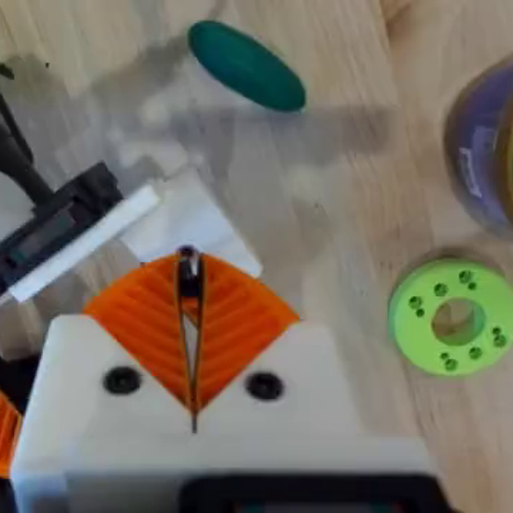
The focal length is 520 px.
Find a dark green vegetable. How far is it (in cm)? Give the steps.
Pixel: (245, 64)
Edges: (189, 27), (303, 106)
Apparent size = sqrt((303 - 189)**2 + (106 - 27)**2) = 139 px
Actual size ~ 9.2 cm
Depth = focal length * actual size / apparent size = 520 * 9.2 / 139 = 34.4 cm
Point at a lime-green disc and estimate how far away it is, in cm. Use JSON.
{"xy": [453, 314], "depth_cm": 39.4}
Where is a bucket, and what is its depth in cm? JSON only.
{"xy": [472, 143], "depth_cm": 31.8}
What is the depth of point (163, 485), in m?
0.100
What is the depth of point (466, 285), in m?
0.371
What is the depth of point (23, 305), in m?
0.422
